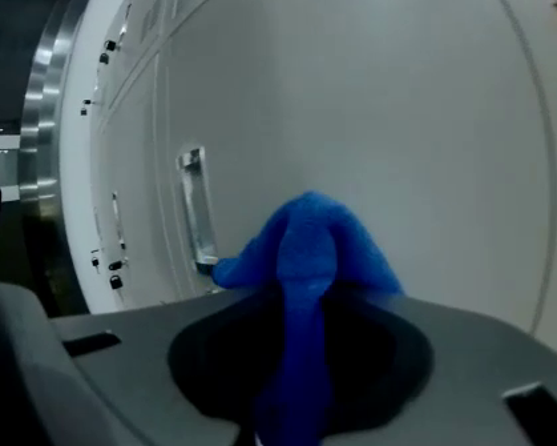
How far away from the viewer does the handle at <193, 204> sit, in millimetres? The handle at <193, 204> has a depth from the camera of 169 mm.
The spot at <367, 112> is how far from the camera, in millimetres? By my estimate, the spot at <367, 112> is 77 mm from the camera.
Measure how far the spot at <250, 93> and the spot at <319, 13> are from each other. Use millimetres. The distance of the spot at <250, 93> from the spot at <319, 13> is about 65 mm.
Locate a white door with one point. <410, 111>
